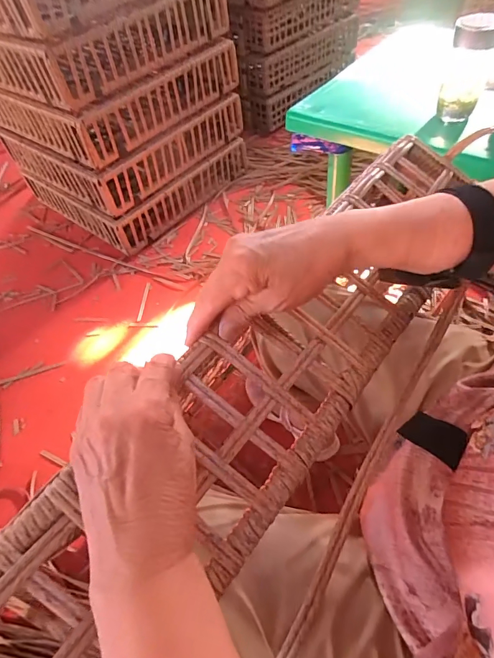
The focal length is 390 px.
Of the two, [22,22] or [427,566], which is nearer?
[427,566]

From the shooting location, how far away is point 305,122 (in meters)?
0.846

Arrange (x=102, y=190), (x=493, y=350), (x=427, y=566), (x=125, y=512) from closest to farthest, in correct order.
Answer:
(x=125, y=512) → (x=427, y=566) → (x=493, y=350) → (x=102, y=190)

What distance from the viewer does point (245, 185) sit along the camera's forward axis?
146.5 cm

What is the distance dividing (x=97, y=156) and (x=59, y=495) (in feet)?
3.370

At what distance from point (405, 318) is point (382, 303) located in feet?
0.088

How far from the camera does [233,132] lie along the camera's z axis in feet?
4.584

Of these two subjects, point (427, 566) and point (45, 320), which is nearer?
point (427, 566)

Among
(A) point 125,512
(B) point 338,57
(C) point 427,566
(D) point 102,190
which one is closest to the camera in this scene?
(A) point 125,512

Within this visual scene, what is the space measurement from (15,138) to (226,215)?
721 millimetres

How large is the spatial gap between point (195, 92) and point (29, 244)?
0.779m

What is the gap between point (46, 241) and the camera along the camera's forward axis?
1.385 metres

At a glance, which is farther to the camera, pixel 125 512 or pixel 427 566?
pixel 427 566

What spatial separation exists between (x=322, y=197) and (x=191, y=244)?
501 millimetres

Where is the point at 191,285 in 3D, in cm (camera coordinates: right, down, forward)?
(-16.7, -13.3, 117.5)

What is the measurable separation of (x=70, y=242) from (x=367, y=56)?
1.066 m

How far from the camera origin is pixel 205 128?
1289mm

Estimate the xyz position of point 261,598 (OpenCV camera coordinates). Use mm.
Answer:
(11, 211, 303)

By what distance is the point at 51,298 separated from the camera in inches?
47.18

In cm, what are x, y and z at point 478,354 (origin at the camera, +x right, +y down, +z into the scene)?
(25.1, 2.8, 41.9)

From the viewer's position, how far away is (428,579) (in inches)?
11.01

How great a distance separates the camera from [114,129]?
105.8cm

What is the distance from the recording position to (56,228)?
1.418 meters
